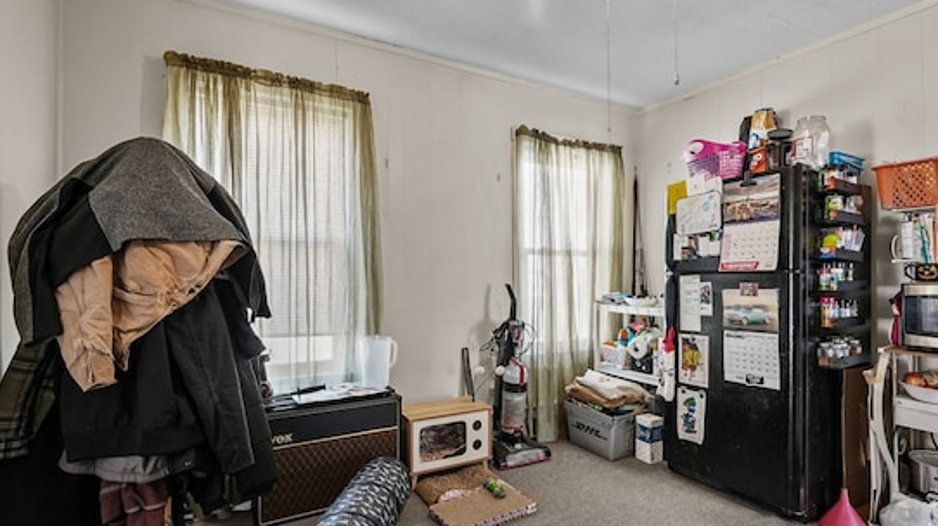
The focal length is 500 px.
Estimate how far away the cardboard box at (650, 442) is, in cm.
337.1
